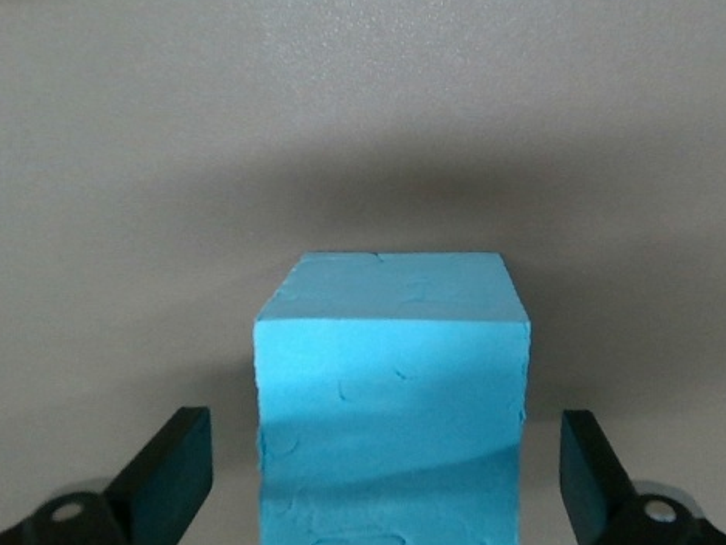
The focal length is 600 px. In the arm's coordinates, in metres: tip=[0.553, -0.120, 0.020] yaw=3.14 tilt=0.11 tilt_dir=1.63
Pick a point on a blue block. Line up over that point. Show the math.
Blue block: pixel (389, 415)
Going straight down, the gripper lands at: (388, 423)
Offset right in the picture ≈ 0.003 m
Offset up in the picture ≈ 0.020 m
Picture right, in the arm's axes = (cos(yaw), sin(yaw)) = (cos(3.14), sin(3.14)) = (-1.000, 0.002)
Picture up, in the arm's axes = (-sin(yaw), cos(yaw)) = (-0.002, -1.000)
Move = offset right * picture right + offset up * picture up = 0.003 * (-1.000, 0.002) + 0.020 * (-0.002, -1.000) = (-0.003, -0.020) m
New position = tip + move = (0.553, -0.120) + (-0.003, -0.020) = (0.550, -0.140) m
Length of the move = sqrt((-0.003)^2 + (-0.020)^2) = 0.02022 m
Lined up to begin with (within 0.02 m)? 0.02022 >= 0.02, so no
